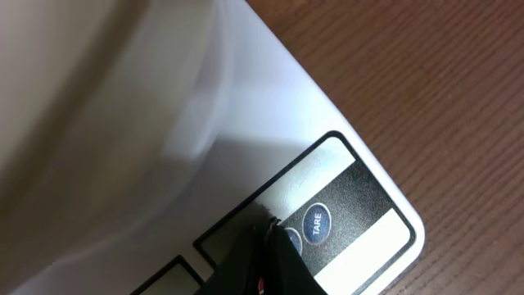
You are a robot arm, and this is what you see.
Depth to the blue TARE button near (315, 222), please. The blue TARE button near (315, 222) sits about 4 in away.
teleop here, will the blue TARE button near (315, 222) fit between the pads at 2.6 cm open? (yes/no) Yes
